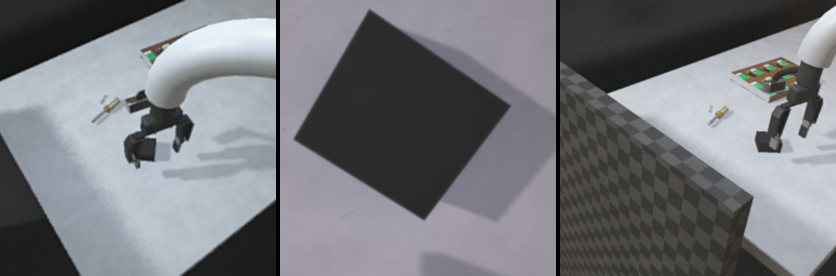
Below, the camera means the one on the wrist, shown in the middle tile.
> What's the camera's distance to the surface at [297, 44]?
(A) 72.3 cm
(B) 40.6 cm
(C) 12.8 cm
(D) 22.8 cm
(C)
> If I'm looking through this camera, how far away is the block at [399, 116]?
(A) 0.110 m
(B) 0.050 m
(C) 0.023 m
(A)
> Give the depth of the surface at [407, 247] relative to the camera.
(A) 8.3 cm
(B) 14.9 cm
(B)
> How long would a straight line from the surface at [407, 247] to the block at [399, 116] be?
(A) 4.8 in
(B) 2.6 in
(B)
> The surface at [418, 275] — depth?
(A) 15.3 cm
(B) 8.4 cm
(A)
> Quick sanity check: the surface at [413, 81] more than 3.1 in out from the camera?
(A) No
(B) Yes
(B)
